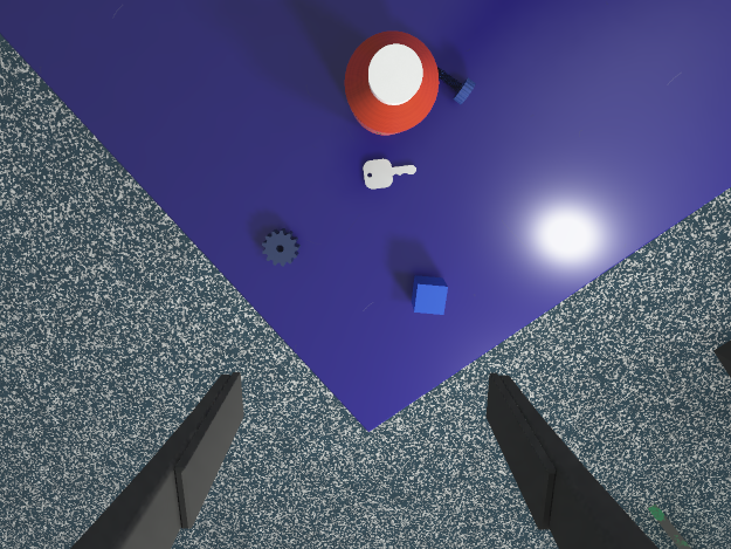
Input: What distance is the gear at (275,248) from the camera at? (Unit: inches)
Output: Approximately 15.3 inches.
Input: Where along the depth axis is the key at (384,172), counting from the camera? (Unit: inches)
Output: Approximately 14.9 inches.
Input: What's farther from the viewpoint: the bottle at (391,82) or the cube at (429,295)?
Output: The cube.
